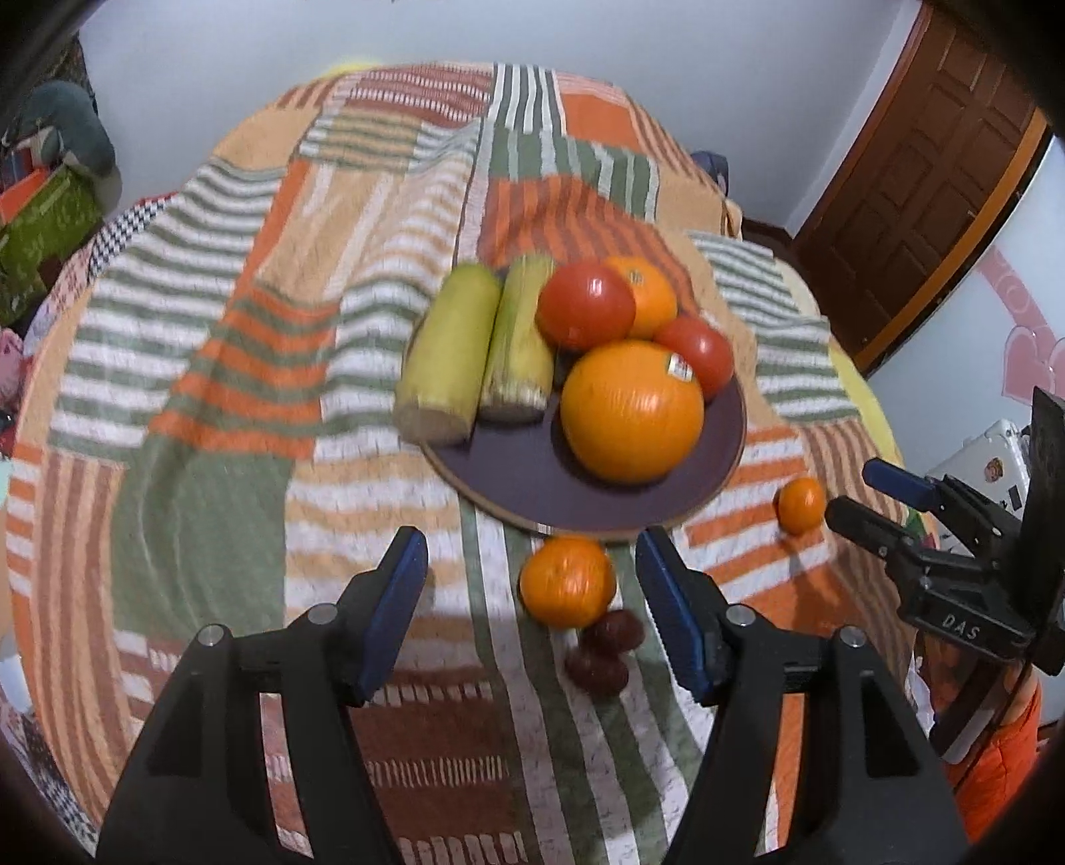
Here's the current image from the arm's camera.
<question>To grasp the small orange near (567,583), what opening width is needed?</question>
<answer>37 mm</answer>
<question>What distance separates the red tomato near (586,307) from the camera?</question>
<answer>178 mm</answer>
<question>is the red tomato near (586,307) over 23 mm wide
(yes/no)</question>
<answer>yes</answer>
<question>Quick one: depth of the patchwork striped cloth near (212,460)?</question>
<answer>157 mm</answer>
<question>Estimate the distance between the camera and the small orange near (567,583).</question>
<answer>141 mm</answer>
